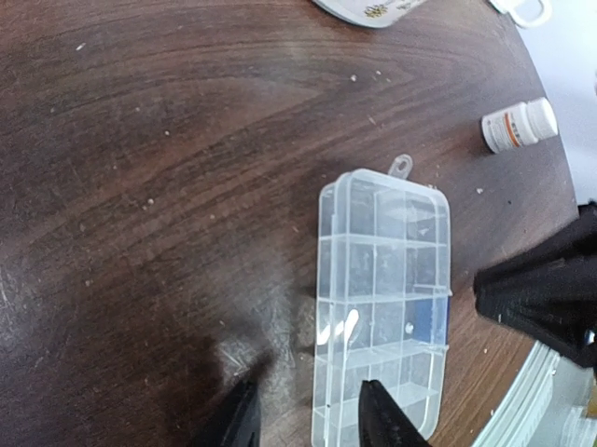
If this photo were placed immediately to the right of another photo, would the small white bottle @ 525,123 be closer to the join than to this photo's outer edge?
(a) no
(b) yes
a
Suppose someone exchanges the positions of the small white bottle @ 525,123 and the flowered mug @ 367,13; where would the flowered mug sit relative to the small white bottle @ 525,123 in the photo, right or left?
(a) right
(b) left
a
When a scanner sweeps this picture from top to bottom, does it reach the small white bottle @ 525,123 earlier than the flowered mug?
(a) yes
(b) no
b
